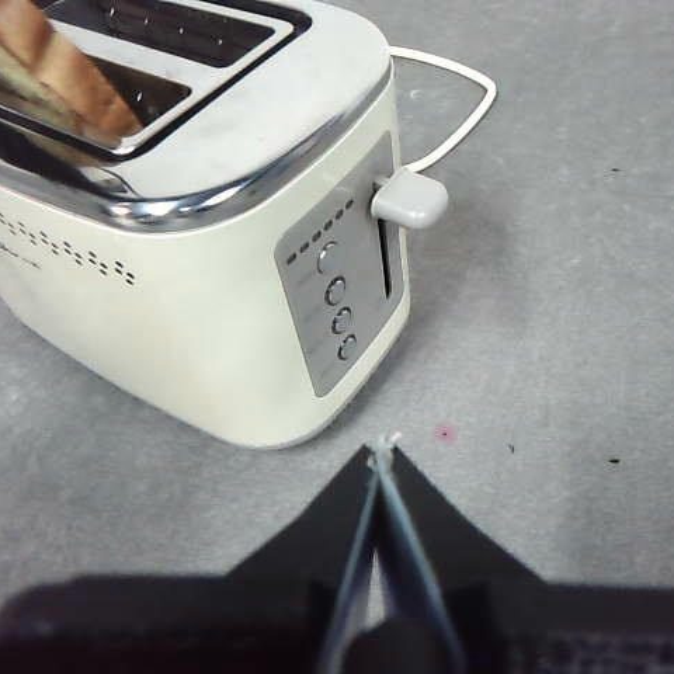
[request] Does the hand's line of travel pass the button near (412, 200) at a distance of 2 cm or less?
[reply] nope
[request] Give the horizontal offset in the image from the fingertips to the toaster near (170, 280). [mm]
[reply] left by 78 mm
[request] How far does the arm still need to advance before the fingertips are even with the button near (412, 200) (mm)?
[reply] 159 mm
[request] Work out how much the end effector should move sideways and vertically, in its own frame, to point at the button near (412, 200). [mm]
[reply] right by 10 mm and up by 28 mm
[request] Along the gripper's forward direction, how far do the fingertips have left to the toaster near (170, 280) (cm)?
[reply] 10.4 cm
